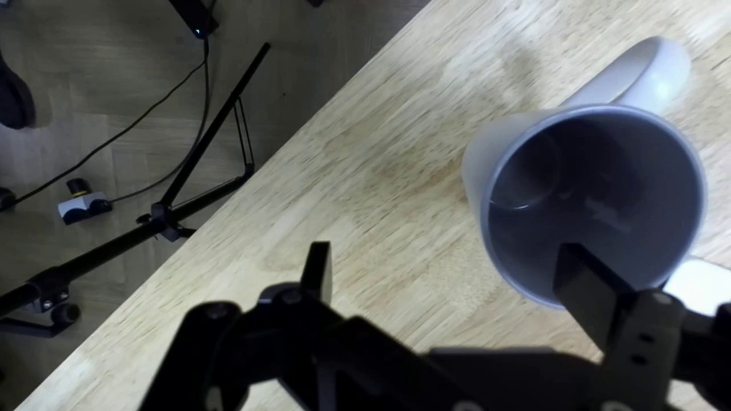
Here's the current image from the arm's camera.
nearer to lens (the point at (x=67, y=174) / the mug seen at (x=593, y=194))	the mug seen at (x=593, y=194)
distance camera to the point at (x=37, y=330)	115.7 cm
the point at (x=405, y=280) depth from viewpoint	31.8 cm
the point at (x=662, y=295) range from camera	11.6 cm
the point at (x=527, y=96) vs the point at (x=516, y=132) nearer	the point at (x=516, y=132)
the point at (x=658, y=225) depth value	18.2 cm
